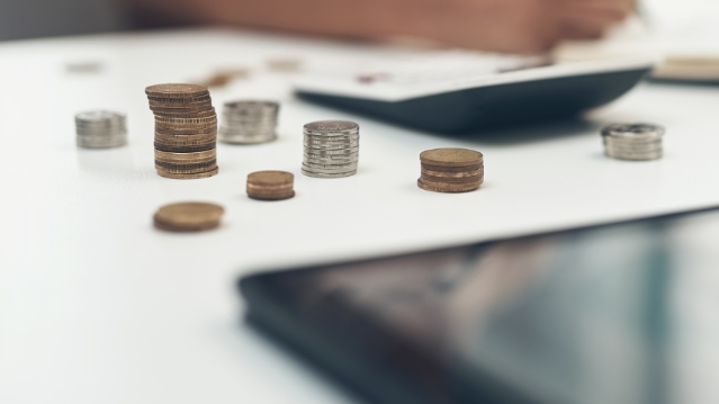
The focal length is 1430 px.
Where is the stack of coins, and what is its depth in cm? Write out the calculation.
Position in the image: (183, 131)
Opposite edges: (176, 84), (192, 178)
Span in pixels = sqrt((192 - 176)^2 + (178 - 84)^2) = 95 px
Physical span: about 3.4 cm
Depth = focal length * physical span / span in pixels = 1430 * 3.4 / 95 = 51.2 cm
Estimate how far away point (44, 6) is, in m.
1.044
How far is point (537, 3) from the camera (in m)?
0.706
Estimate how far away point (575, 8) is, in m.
0.711
